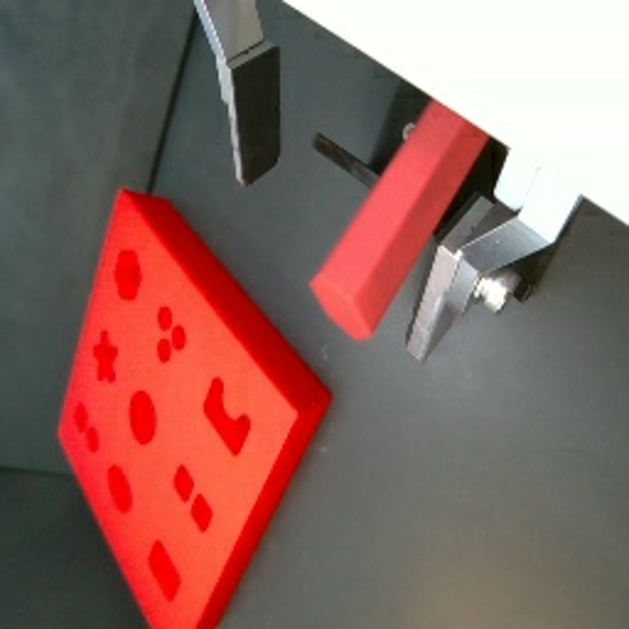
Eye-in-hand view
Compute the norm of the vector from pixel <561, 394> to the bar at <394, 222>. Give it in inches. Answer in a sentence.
The distance from pixel <561, 394> to the bar at <394, 222> is 5.3in.
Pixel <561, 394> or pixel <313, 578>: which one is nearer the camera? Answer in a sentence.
In the depth comparison of pixel <561, 394> and pixel <313, 578>, the closer one is pixel <561, 394>.
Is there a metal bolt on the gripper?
Yes, a shiny bolt is visible on one of the gripper's fingers.
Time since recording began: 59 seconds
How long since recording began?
It has been 59 seconds since recording began.
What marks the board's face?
Cutouts of various shapes
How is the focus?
Slightly soft
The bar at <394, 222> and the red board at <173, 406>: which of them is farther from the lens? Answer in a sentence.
Comparing the red board at <173, 406> and the bar at <394, 222>, the more distant object is the red board.
